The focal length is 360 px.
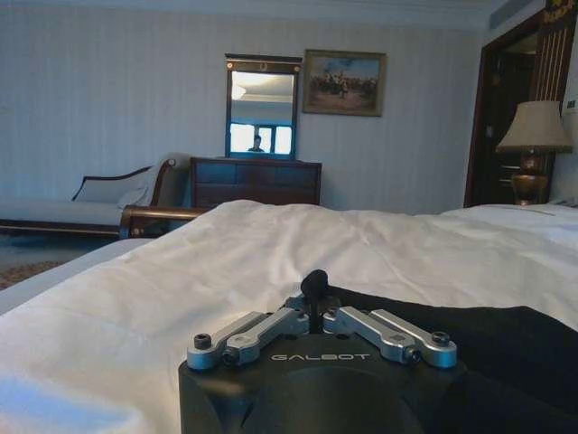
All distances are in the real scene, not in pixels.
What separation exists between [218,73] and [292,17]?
0.90m

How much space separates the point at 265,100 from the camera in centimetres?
354.1

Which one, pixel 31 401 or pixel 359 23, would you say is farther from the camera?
pixel 359 23

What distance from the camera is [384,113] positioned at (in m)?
3.60

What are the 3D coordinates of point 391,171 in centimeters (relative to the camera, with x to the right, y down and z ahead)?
(104.2, -51.9, 367.4)

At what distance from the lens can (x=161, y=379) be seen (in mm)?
267

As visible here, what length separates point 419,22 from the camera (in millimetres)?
3491

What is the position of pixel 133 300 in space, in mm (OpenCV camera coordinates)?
(-163, 82, 368)

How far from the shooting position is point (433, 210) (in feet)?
12.24

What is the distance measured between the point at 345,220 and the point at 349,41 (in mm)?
2944

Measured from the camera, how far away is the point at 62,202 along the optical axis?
10.641ft

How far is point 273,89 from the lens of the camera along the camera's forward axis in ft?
11.57

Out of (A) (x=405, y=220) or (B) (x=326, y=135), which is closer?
(A) (x=405, y=220)

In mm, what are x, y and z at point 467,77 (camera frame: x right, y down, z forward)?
(1787, -1458, 3573)

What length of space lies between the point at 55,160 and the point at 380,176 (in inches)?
130.62

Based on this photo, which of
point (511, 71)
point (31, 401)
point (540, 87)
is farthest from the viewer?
point (511, 71)

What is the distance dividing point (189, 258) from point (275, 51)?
337.9 cm

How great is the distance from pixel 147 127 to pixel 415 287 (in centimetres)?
359.3

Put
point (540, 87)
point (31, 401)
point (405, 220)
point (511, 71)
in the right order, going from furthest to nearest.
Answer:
point (511, 71), point (540, 87), point (405, 220), point (31, 401)

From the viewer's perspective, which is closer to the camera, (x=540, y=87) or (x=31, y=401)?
(x=31, y=401)

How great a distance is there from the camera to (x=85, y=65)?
11.397 feet

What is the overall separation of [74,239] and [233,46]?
2.48 metres

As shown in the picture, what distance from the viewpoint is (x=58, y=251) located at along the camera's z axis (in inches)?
120.21
